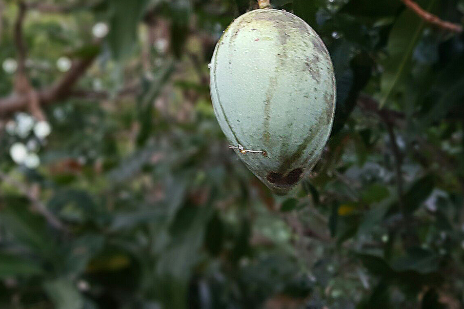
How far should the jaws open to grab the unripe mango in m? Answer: 0.069 metres
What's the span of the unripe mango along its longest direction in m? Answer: 0.102 metres
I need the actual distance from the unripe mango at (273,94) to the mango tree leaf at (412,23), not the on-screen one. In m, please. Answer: 0.351 metres
